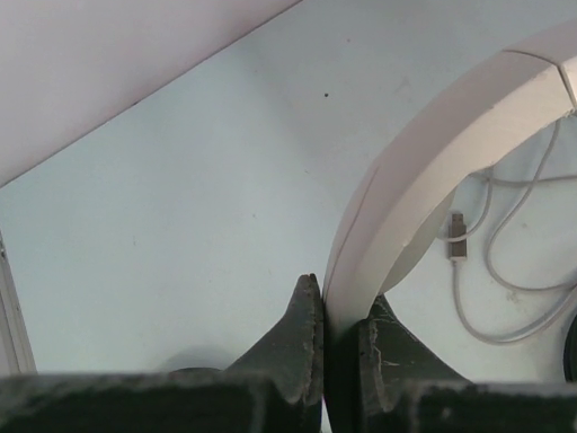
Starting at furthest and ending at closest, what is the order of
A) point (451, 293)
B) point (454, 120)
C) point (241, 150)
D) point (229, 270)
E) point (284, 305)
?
point (241, 150), point (229, 270), point (284, 305), point (451, 293), point (454, 120)

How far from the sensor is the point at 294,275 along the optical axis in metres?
0.516

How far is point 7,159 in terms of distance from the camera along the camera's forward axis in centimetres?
66.5

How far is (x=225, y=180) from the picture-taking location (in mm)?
577

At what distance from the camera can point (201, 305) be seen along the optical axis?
54.3 cm

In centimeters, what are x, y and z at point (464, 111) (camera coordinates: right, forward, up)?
(3.5, 9.2, 2.1)

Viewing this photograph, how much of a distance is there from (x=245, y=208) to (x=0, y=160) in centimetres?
33.3

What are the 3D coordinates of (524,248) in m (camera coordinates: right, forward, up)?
(0.229, 0.443, -0.031)

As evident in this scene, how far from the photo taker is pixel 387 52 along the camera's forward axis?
0.553m

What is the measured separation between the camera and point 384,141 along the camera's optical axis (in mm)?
523

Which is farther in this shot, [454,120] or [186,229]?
[186,229]

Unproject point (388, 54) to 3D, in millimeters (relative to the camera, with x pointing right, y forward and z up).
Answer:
(116, 552, 186)

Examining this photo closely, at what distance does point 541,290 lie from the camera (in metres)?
0.426

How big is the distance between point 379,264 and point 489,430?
0.233ft

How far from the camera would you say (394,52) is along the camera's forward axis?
550 millimetres

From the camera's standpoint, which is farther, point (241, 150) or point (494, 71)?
point (241, 150)

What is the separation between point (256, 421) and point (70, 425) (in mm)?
12

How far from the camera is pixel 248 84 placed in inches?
23.82

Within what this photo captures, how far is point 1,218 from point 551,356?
672mm

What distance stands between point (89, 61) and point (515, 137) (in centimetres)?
58.7

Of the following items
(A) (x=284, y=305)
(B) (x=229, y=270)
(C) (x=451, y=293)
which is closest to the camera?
(C) (x=451, y=293)

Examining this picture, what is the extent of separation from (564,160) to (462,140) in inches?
17.21

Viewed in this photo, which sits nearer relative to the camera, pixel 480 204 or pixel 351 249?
pixel 351 249
